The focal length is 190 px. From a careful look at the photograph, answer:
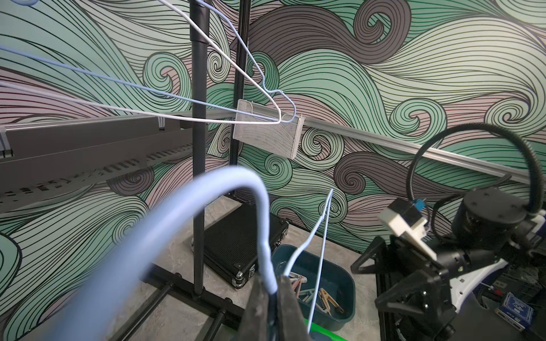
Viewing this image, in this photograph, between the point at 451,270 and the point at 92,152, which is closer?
the point at 451,270

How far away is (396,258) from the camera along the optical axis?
0.338 m

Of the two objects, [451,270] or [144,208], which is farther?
[144,208]

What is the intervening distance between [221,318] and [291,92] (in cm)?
71.2

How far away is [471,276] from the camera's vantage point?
0.414 meters

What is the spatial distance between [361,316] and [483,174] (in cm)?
54.1

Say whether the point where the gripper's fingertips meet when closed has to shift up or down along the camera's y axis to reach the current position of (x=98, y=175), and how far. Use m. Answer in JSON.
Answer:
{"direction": "up", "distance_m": 0.048}

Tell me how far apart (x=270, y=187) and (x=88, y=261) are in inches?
26.00

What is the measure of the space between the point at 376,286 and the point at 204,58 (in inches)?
30.23

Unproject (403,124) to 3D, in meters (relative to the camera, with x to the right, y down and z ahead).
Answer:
(0.439, -0.151, 0.626)

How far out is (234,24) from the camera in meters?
0.701

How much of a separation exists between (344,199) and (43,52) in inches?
34.96

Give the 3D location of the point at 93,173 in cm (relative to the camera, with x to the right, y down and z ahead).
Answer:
(-28.8, -0.1, 31.3)

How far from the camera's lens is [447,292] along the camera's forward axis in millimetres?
263

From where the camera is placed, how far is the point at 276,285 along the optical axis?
8.1cm

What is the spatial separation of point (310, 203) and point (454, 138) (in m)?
0.524

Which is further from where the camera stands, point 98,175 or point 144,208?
point 144,208

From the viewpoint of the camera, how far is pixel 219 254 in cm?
56.5

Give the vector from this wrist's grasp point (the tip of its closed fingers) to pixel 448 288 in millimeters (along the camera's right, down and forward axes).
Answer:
(248, 97, 168)

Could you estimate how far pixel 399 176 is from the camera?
0.677 metres

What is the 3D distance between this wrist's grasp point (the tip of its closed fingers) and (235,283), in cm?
50.5

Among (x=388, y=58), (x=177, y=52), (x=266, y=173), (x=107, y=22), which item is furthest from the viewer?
(x=266, y=173)

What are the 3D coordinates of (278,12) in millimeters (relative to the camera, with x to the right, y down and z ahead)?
(33, -535, 676)

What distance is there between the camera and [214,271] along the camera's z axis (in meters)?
0.583

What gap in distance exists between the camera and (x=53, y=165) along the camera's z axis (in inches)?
10.33

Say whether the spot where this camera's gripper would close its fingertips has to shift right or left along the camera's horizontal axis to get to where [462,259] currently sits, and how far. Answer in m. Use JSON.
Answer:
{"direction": "right", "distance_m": 0.284}

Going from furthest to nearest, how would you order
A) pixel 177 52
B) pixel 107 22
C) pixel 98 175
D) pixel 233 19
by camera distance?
pixel 233 19 > pixel 177 52 > pixel 107 22 > pixel 98 175
